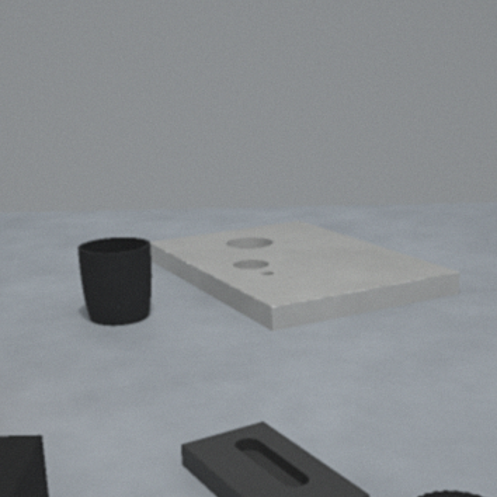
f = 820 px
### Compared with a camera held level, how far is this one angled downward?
14 degrees

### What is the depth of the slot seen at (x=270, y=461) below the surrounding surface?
5 mm

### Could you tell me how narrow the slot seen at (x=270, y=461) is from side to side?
11 mm

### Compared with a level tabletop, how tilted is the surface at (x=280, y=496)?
0 degrees

